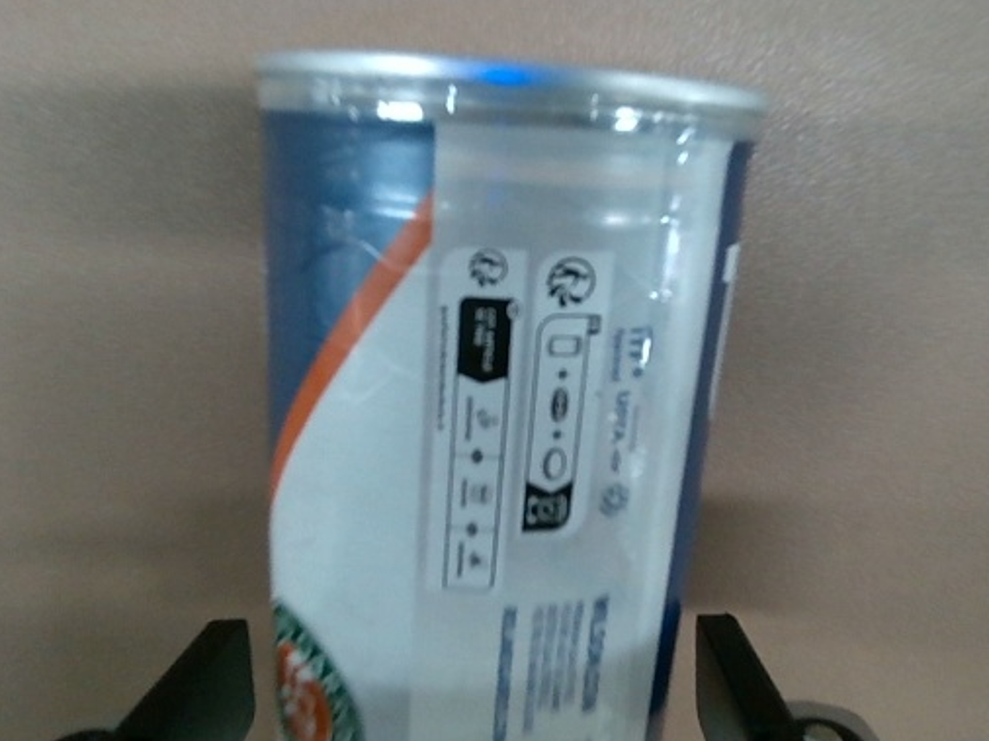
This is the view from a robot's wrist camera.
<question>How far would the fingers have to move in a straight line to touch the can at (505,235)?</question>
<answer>The straight-line distance between the gripper tips and the can at (505,235) is 10.4 centimetres.</answer>
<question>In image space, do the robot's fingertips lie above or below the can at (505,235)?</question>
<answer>The robot's fingertips appear below the can at (505,235) in the 2D image.</answer>
